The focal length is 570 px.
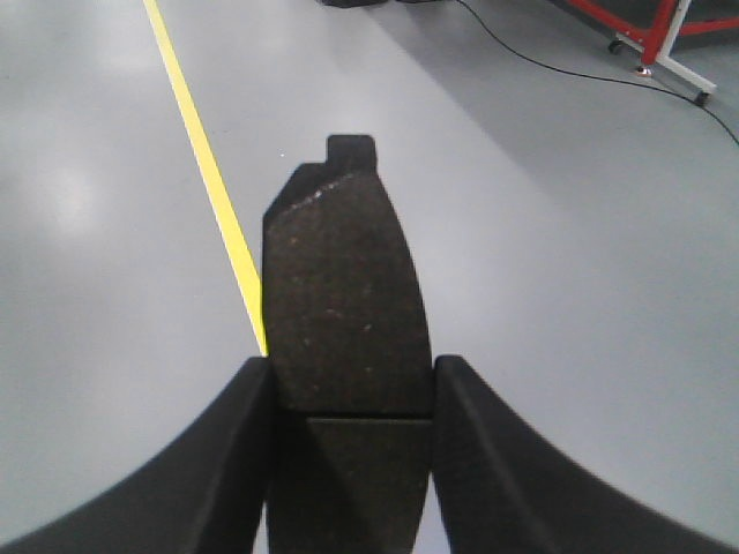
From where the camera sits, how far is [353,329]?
4.54 inches

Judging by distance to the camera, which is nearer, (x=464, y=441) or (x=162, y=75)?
(x=464, y=441)

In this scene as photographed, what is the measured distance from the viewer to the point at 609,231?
1737mm

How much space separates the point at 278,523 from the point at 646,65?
2.852 m

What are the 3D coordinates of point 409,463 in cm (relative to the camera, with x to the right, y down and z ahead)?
(1.1, 4.3, 11.7)

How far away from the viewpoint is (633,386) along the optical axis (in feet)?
4.362

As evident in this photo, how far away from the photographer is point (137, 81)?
7.536 feet

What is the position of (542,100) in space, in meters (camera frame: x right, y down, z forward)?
(0.761, -0.612, 2.316)

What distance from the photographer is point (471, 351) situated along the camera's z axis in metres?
1.375

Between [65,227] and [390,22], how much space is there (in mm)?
1889

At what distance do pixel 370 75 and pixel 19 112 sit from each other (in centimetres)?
135.4

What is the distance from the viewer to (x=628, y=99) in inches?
91.97

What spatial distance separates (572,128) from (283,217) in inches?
89.06

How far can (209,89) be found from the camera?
227.3cm

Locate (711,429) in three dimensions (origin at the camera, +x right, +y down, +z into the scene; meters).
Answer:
(0.783, 0.390, 1.253)

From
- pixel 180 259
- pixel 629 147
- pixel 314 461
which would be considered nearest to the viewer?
pixel 314 461

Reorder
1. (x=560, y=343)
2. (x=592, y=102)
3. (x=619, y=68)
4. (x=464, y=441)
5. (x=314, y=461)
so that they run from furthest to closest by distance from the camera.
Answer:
(x=619, y=68), (x=592, y=102), (x=560, y=343), (x=314, y=461), (x=464, y=441)

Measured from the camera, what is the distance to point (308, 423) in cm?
11.6

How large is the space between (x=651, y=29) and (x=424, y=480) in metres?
2.799

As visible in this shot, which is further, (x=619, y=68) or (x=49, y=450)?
(x=619, y=68)

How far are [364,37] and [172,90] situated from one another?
958mm

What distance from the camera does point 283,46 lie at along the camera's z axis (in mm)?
2593

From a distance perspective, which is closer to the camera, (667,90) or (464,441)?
(464,441)
